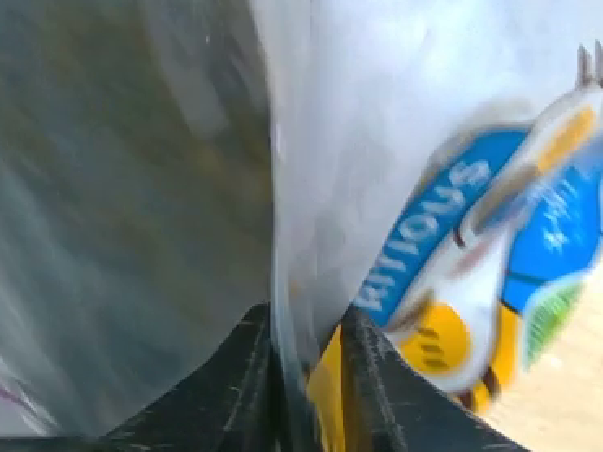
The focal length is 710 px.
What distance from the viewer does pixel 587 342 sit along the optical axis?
375 mm

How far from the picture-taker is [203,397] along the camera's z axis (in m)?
0.095

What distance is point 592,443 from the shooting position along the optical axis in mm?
392

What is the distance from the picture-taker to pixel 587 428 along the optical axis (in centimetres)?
39.0

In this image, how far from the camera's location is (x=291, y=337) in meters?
0.129

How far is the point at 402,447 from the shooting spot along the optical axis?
0.076m

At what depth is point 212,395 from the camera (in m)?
0.095

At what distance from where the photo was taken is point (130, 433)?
0.082 metres

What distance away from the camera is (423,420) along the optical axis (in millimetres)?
87
